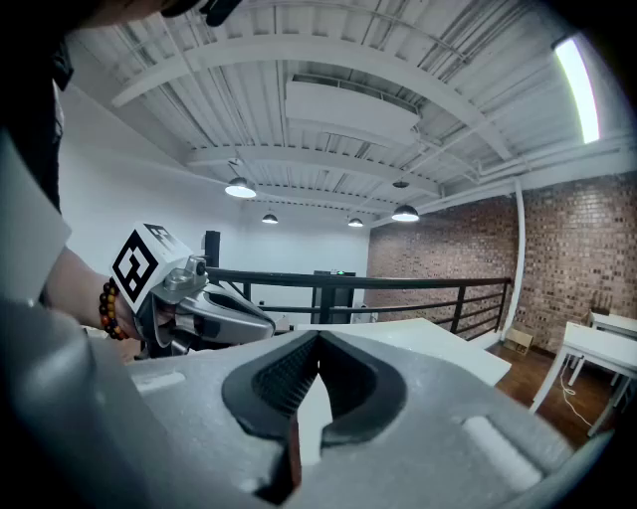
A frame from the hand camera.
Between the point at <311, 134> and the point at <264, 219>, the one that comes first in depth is the point at <311, 134>.
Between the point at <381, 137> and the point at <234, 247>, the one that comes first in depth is the point at <381, 137>.
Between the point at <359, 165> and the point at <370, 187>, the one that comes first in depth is the point at <359, 165>.
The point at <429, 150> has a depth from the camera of 1.87 m.
